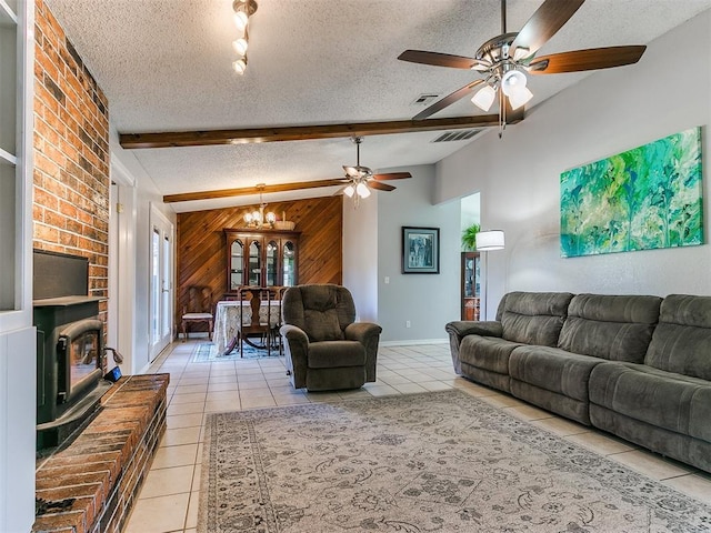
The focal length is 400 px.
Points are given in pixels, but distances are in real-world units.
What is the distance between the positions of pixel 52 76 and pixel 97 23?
1.21ft

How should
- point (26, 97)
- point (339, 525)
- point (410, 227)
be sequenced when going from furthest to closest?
point (410, 227)
point (339, 525)
point (26, 97)

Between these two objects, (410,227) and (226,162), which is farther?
(410,227)

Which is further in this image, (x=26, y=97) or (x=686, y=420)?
(x=686, y=420)

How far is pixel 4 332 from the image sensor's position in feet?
3.56

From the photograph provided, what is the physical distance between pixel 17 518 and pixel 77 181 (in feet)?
6.38

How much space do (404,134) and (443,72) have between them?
1.64 metres

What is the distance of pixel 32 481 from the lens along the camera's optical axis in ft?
3.95

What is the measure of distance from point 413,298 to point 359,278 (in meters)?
1.24

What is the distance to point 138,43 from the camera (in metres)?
2.32

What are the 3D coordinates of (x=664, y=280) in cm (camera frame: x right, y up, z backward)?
(247, -11, -320)

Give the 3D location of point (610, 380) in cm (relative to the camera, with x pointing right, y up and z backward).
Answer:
(168, -75, -265)

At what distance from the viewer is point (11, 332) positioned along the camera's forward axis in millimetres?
1120

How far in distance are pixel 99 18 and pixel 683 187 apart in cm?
396

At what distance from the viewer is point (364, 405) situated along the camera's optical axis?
11.1 ft

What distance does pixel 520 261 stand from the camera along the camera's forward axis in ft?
16.0

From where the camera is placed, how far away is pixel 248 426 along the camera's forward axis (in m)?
2.90

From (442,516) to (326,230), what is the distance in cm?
700

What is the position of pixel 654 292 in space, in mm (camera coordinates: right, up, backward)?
(2443, -213, -3279)

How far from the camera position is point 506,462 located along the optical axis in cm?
232

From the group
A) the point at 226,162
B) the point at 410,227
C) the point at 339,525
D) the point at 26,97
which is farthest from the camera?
the point at 410,227

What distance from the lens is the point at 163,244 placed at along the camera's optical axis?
6.26m

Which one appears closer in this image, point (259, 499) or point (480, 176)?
point (259, 499)
